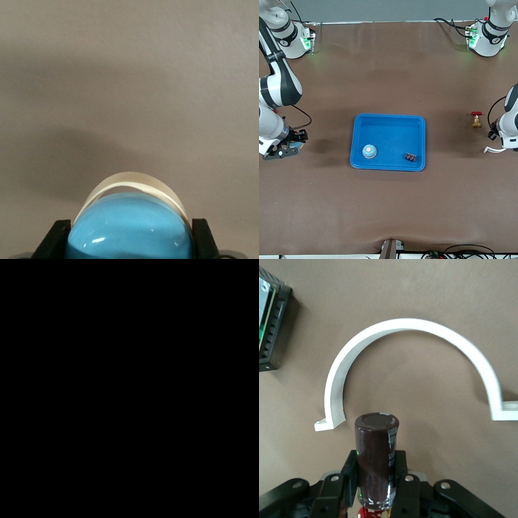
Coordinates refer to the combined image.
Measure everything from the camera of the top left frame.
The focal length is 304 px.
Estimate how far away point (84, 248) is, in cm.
12.5
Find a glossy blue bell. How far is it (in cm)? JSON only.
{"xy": [129, 250], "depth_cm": 12.1}
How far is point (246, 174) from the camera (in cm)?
28.2
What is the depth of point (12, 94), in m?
0.265
